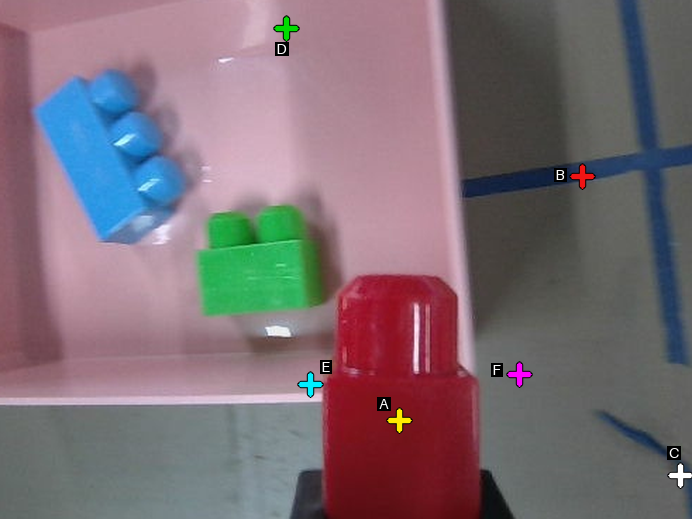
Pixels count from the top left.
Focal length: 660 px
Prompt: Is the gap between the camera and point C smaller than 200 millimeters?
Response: no

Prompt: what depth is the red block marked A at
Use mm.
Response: around 138 millimeters

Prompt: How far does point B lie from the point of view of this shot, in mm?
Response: around 345 millimeters

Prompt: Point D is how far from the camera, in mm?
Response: around 390 millimeters

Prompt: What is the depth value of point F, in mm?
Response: around 352 millimeters

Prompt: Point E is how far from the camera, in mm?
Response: around 293 millimeters

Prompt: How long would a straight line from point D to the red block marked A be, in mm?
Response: around 308 millimeters

